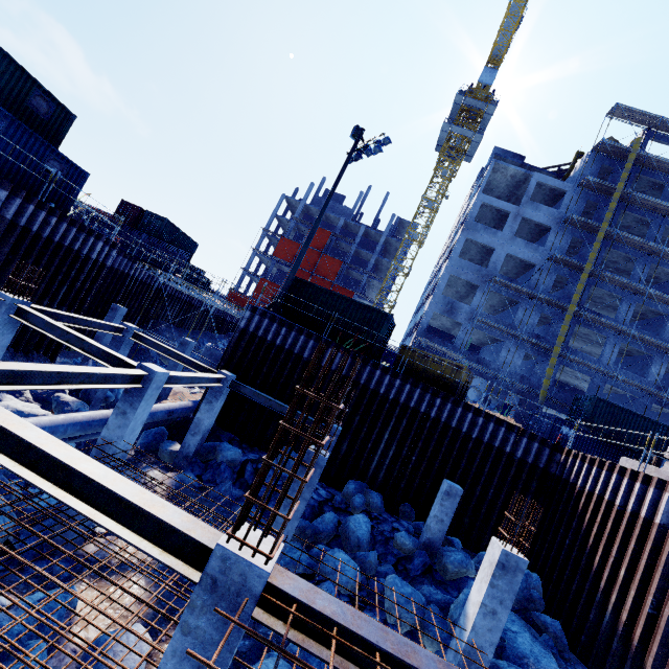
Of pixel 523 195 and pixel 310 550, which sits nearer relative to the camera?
pixel 310 550

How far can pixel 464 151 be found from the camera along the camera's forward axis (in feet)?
157

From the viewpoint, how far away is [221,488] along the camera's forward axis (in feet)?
40.6

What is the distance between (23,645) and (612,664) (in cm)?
1345

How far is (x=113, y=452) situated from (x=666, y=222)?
44.8m

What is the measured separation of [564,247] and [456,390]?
24.6 m

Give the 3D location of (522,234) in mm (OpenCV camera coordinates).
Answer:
(20054, -10669, 35750)

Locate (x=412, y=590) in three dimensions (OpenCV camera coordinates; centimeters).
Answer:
(228, 748, 979)

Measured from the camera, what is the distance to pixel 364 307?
687 inches

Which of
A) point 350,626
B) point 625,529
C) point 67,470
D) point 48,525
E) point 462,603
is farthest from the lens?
point 625,529

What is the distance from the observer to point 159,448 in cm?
1408

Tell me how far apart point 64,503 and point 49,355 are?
17.5 m

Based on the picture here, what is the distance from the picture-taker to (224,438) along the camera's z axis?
1536cm

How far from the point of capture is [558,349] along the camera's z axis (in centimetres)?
2761

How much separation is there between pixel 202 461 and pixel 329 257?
152 feet

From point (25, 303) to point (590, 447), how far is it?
32.7m

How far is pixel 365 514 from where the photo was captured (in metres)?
13.8

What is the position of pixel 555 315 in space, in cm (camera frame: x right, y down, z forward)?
(2024, -177, 3062)

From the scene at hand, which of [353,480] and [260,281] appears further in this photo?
[260,281]

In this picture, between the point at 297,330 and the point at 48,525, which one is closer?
the point at 48,525

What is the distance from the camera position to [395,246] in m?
60.5

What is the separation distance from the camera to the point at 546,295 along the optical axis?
3095 centimetres

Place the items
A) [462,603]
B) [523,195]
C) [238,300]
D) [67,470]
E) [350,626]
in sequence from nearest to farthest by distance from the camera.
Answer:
[350,626], [67,470], [462,603], [523,195], [238,300]
